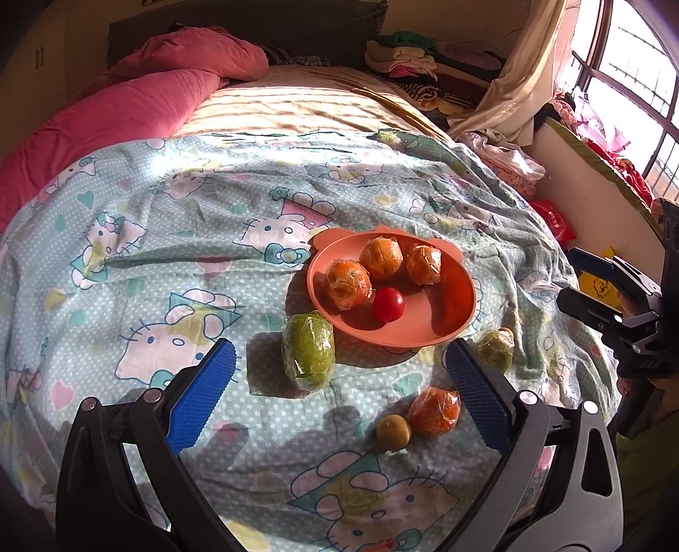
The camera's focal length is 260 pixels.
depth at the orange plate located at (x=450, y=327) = 8.3 inches
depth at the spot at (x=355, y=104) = 26.7 inches
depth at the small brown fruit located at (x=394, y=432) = 6.1 inches
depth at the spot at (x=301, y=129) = 18.8 inches
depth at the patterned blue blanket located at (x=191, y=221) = 10.0 inches
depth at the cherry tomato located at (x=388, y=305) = 8.4 inches
